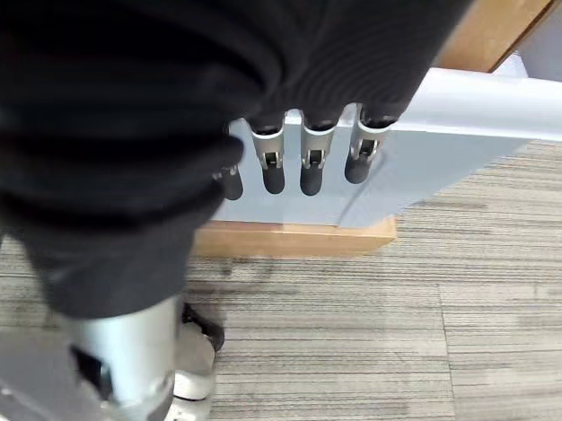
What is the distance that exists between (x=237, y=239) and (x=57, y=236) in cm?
39.2

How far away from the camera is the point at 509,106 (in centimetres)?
15.4

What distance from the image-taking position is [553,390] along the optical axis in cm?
58.3

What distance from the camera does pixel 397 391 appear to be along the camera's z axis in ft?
1.763

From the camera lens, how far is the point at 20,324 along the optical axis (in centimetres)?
45.7

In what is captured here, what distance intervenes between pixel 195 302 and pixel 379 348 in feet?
1.227

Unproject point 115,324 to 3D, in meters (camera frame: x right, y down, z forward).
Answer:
(-0.074, 0.051, 0.121)

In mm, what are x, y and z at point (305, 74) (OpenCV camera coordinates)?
(6, -35, 75)

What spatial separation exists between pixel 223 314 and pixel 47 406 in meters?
0.375

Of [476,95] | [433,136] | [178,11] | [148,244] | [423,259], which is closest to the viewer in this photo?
[178,11]

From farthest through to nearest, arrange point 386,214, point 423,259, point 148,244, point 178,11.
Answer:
point 423,259
point 386,214
point 148,244
point 178,11

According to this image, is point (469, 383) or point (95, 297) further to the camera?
point (469, 383)

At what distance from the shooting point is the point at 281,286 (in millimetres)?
556

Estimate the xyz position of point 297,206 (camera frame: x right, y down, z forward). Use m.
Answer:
(0.021, -0.005, 0.360)

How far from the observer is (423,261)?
2.038ft

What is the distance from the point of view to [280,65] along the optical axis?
2.68 inches

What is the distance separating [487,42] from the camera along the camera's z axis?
14.6 cm

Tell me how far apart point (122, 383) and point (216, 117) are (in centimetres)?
16.1

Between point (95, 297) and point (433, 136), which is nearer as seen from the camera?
point (95, 297)

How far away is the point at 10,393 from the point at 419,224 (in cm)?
68.6

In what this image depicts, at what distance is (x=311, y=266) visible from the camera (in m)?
0.577

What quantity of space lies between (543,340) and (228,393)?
679mm

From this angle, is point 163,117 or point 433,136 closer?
point 163,117
